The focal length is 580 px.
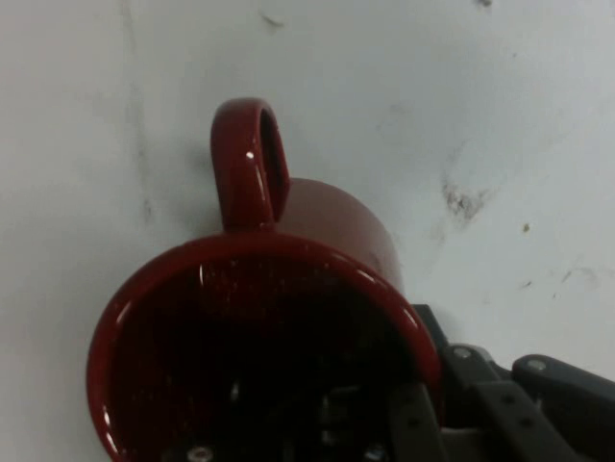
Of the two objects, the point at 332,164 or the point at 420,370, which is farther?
the point at 332,164

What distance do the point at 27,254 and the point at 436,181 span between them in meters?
0.193

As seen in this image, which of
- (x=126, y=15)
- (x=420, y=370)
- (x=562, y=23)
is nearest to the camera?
(x=420, y=370)

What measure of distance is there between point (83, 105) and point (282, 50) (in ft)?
0.306

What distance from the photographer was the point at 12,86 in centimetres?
26.6

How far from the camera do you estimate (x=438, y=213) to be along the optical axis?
24.6cm

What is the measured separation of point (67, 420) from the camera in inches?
11.35

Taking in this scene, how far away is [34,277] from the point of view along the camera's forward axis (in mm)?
279

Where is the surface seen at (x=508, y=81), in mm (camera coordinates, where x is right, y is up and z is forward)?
(80, 60, 234)

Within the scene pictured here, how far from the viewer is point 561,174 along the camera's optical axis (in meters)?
0.237

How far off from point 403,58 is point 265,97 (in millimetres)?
60

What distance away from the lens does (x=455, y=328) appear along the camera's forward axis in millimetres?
252

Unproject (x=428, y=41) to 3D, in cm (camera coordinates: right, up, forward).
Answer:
(4.8, 7.6, 23.7)

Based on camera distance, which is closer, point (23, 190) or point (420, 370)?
point (420, 370)

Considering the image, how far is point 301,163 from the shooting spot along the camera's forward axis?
25.2 centimetres

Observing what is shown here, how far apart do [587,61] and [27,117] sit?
240mm

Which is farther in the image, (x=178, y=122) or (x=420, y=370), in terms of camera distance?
(x=178, y=122)

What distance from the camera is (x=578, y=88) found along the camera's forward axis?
0.758ft

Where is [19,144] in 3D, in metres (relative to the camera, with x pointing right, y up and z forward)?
(-0.133, 0.039, 0.270)

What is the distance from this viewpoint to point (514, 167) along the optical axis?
23.9 cm

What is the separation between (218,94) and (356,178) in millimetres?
70

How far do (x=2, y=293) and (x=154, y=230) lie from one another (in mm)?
84

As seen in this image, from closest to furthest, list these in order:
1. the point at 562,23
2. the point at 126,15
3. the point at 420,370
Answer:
the point at 420,370
the point at 562,23
the point at 126,15
